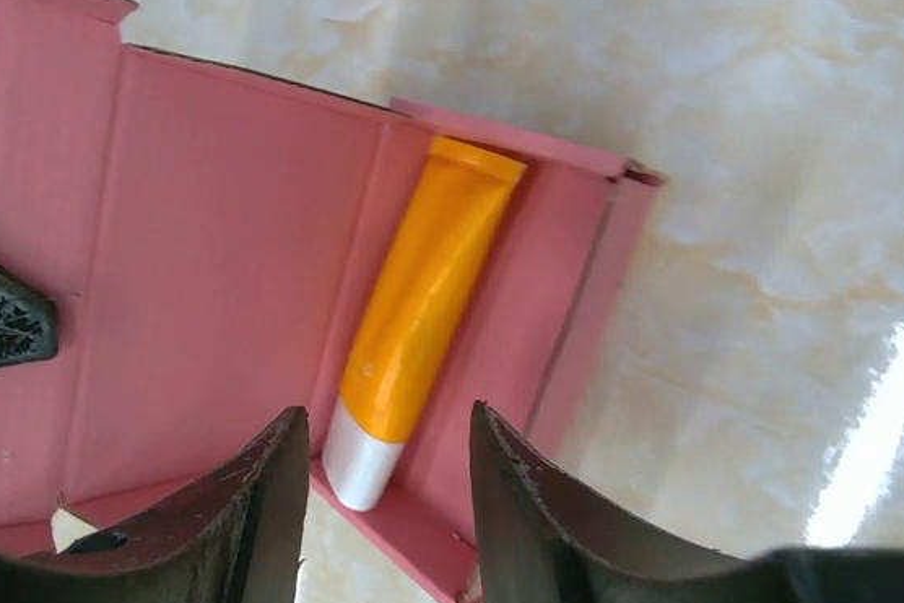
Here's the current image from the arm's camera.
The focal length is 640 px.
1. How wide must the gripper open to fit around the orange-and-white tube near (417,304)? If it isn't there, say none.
2.9cm
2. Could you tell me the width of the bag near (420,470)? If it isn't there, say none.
none
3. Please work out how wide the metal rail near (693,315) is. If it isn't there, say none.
none
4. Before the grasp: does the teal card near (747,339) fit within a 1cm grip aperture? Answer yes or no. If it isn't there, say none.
none
